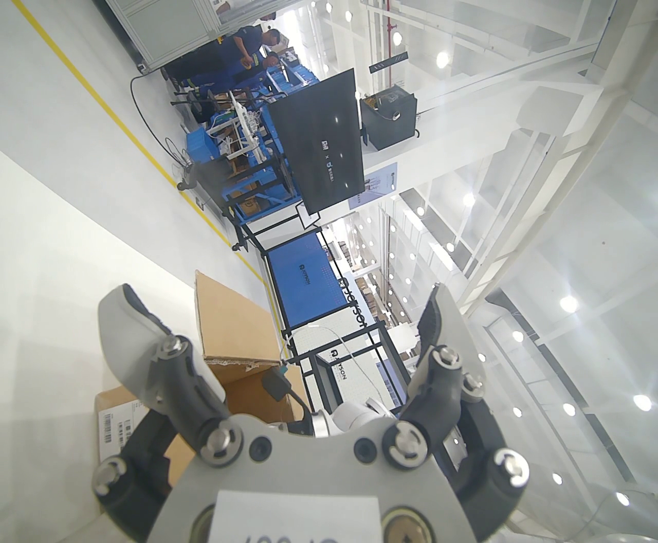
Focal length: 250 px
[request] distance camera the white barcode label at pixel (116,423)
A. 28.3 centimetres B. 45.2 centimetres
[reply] A
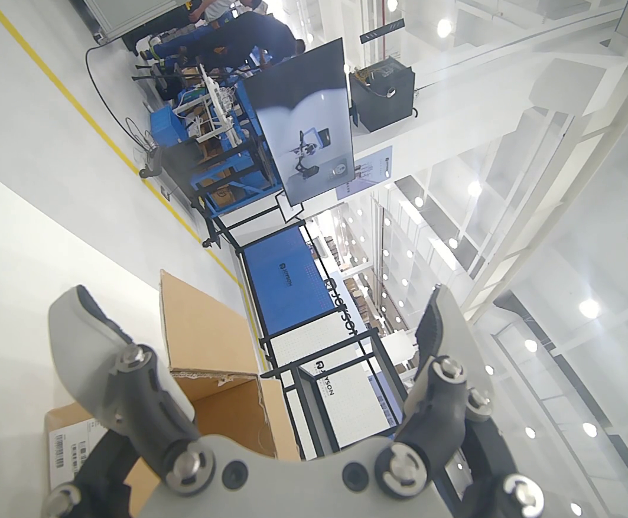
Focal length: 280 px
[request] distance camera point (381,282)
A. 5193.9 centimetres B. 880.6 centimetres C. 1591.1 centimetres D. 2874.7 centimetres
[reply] B
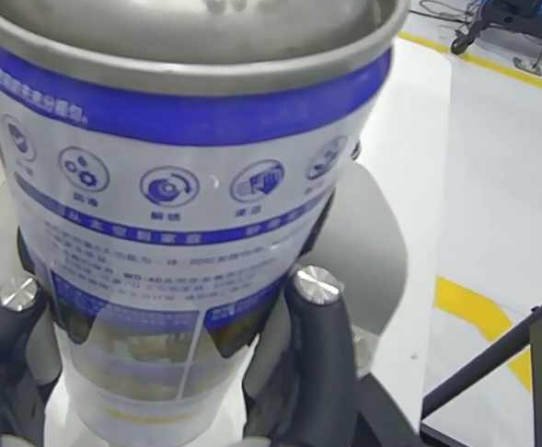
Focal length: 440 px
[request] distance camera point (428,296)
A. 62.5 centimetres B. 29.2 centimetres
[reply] B
